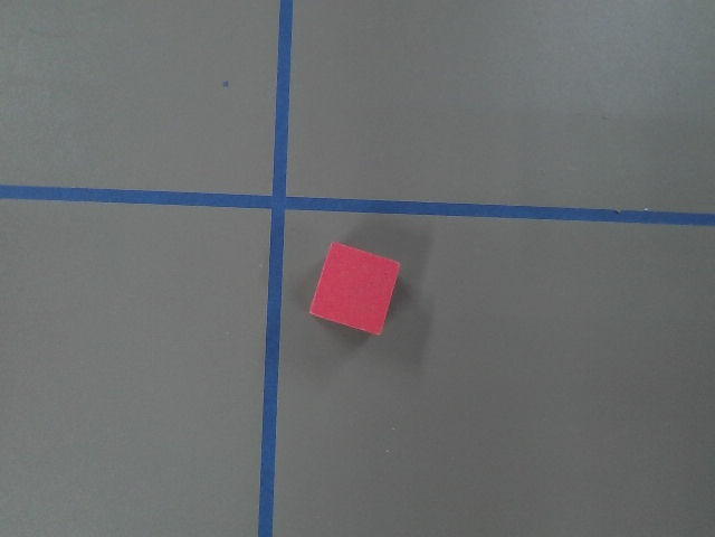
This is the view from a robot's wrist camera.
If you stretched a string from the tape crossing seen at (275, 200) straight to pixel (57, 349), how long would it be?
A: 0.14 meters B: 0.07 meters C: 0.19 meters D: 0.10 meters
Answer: C: 0.19 meters
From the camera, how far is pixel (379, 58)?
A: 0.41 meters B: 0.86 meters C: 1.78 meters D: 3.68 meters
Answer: A: 0.41 meters
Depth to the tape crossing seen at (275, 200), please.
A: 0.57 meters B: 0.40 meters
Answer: B: 0.40 meters
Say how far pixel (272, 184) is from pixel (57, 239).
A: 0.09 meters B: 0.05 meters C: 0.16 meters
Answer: C: 0.16 meters
